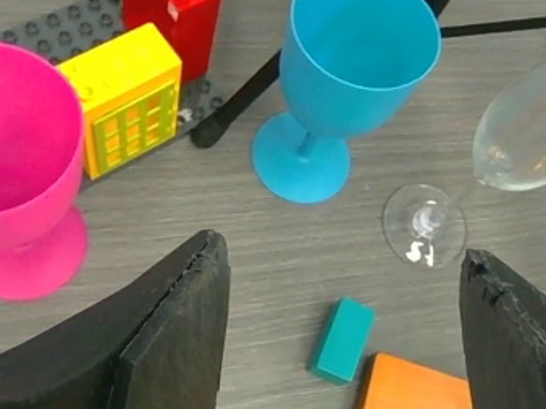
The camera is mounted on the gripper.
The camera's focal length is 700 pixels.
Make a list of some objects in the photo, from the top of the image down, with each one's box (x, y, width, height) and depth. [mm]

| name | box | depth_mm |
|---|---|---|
| yellow toy brick | [58, 23, 125, 156] | 387 |
| teal block | [310, 297, 65, 88] | 446 |

